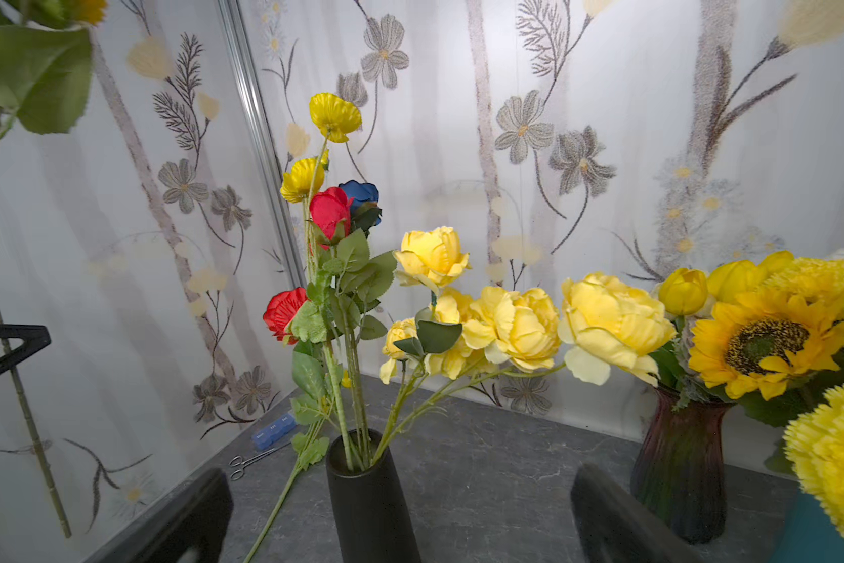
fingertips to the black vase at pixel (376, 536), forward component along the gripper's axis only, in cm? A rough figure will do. 16
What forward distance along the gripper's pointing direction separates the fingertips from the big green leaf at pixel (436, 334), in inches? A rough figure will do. 6
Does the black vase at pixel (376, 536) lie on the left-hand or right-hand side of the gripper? left
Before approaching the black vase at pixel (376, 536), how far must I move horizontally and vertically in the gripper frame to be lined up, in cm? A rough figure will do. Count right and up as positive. [-2, -30]
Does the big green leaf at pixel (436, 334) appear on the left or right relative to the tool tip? right
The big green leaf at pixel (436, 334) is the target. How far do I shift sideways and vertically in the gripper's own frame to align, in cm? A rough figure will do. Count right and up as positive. [3, -4]
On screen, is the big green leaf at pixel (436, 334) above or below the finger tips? above
